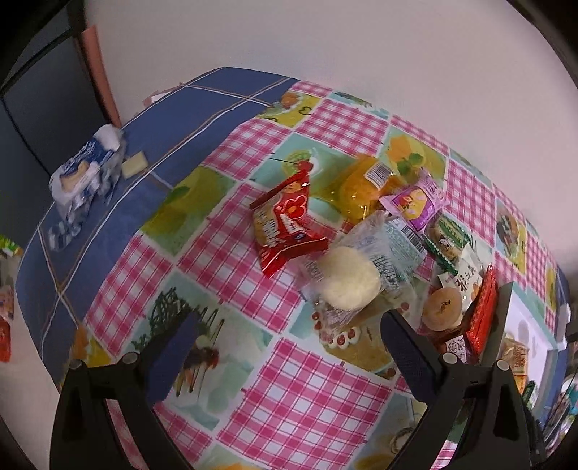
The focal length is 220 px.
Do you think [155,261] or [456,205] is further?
[456,205]

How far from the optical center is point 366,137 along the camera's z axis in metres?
0.294

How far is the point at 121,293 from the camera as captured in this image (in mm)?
178

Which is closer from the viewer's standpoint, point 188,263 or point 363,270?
point 363,270

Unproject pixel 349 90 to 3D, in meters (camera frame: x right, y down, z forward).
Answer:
(0.118, -0.304, 0.339)

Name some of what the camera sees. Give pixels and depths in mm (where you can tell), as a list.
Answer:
- blue-white tissue pack (82,174)
- red pack (285,224): 165 mm
- clear-wrapped pale bun (348,278)
- orange jelly pack (361,181): 203 mm
- small pale block (133,165): 238 mm

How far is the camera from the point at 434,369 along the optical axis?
5.8cm

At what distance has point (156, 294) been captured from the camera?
18.3cm

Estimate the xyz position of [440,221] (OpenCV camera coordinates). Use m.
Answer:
(0.178, -0.032, 0.216)

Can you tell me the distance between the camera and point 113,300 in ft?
0.571

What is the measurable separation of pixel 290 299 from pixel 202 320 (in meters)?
0.081

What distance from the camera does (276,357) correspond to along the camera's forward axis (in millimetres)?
172

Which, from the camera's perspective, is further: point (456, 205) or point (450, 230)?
point (456, 205)

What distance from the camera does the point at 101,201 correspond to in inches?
8.67

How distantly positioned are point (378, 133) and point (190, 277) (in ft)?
1.078

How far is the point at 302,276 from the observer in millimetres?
203

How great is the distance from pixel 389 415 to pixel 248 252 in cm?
21.2

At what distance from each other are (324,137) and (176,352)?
30.6 cm
